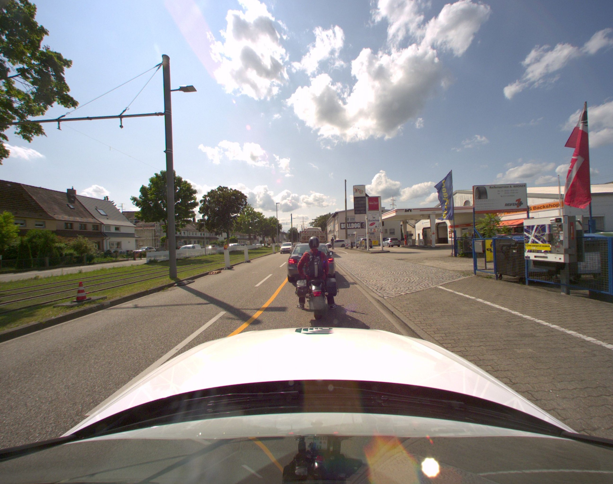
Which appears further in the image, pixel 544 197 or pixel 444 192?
pixel 544 197

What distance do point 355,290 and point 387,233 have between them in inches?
2190

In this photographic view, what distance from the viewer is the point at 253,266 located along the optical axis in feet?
48.7

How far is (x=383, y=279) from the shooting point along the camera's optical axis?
8.44 meters

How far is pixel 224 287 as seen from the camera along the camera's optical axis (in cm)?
826

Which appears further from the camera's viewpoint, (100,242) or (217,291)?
(100,242)

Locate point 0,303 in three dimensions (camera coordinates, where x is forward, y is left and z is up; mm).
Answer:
(7192, 9726, -1949)

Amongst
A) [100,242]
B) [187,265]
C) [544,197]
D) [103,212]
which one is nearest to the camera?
[187,265]

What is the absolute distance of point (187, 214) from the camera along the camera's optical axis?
994 inches

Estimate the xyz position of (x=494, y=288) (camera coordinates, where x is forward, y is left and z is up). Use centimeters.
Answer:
(603, -484, -124)

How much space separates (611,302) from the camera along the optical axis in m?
4.41

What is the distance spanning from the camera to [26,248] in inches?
746

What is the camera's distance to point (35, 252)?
21948 millimetres

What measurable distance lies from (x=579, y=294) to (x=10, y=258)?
37.8 meters

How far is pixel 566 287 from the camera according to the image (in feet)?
17.9

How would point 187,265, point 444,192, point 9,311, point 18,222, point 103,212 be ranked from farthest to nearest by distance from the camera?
point 103,212 > point 18,222 > point 187,265 > point 444,192 > point 9,311

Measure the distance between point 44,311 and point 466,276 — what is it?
39.6 ft

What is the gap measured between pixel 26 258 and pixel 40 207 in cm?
1715

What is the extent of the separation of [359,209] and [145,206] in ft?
71.7

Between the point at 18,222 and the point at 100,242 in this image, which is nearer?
the point at 18,222

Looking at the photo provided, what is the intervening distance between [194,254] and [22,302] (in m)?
22.5

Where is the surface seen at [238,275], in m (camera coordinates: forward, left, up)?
(11.07, 3.47, -1.67)

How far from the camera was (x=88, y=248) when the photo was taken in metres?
24.5
